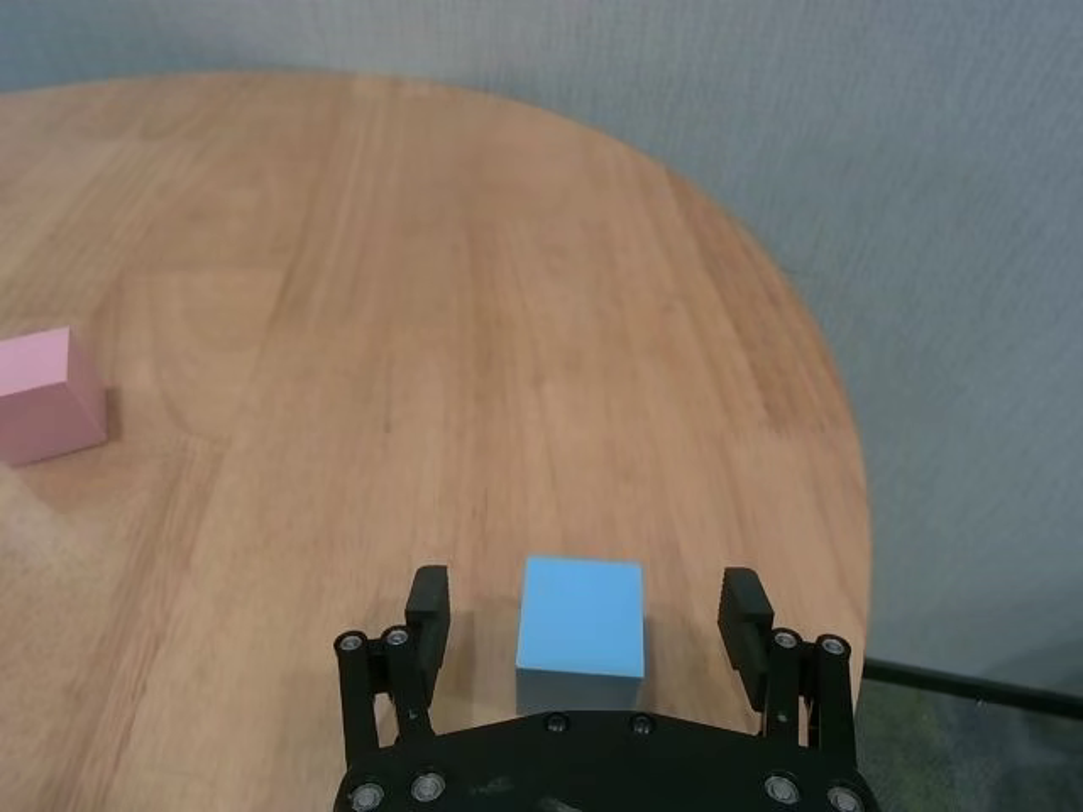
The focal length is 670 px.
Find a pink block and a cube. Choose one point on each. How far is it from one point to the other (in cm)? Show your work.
Pink block: at (51, 388), depth ≈ 21.2 cm
Cube: at (581, 616), depth ≈ 16.1 cm
Gap across the image ≈ 17.6 cm
Depth gap = 21.2 - 16.1 = 5.1 cm
Total distance = √(gap across the image² + depth gap²) = √(17.6² + 5.1²) = 18.3 cm
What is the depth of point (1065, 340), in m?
0.52
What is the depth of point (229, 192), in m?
0.36
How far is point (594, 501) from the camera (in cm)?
22.3
